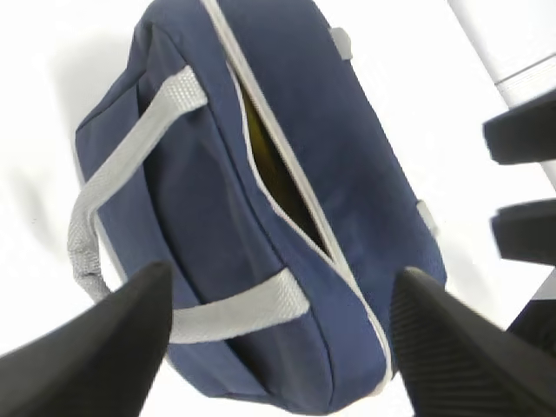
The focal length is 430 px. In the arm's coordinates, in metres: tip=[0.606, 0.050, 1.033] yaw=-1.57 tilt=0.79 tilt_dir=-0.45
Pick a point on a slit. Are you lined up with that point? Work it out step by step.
Slit: at (262, 155)
Going straight down, the gripper lands at: (204, 319)
Offset right in the picture ≈ 0.011 m
Offset up in the picture ≈ 0.069 m
Picture right, in the arm's axes = (cos(yaw), sin(yaw)) = (cos(-1.57), sin(-1.57)) = (0.001, -1.000)
Picture up, in the arm's axes = (-sin(yaw), cos(yaw)) = (1.000, 0.001)
Move = offset right × picture right + offset up × picture up = 0.011 × (0.001, -1.000) + 0.069 × (1.000, 0.001) = (0.069, -0.011) m
New position = tip + move = (0.606, 0.050) + (0.069, -0.011) = (0.675, 0.039) m
Distance to move = √(0.069² + (-0.011)²) = 0.070 m
Lined up (within 0.02 m)? 0.070 ≥ 0.02, so no
